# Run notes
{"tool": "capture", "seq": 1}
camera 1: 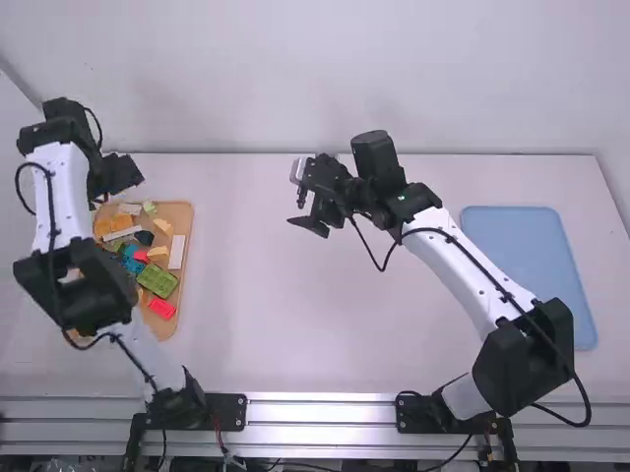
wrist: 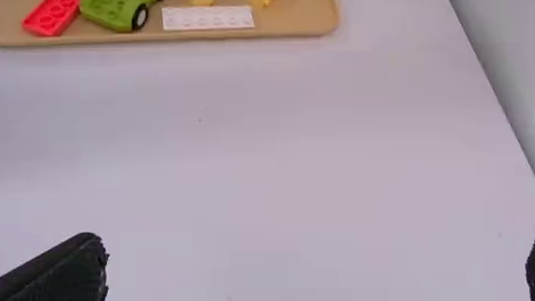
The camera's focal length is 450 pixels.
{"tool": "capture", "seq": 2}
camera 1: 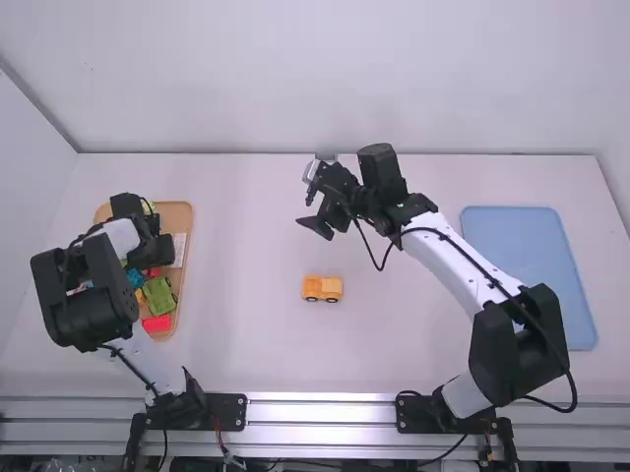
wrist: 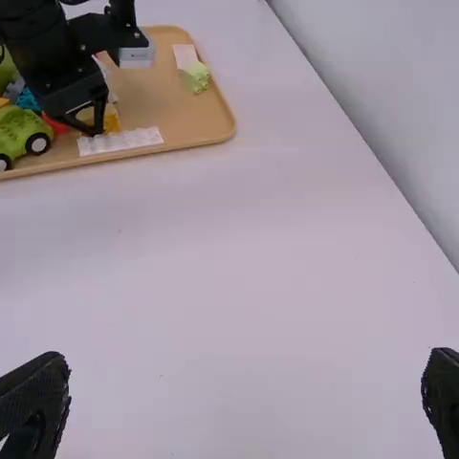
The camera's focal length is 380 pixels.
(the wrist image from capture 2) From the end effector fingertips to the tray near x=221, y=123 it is 44.4cm.
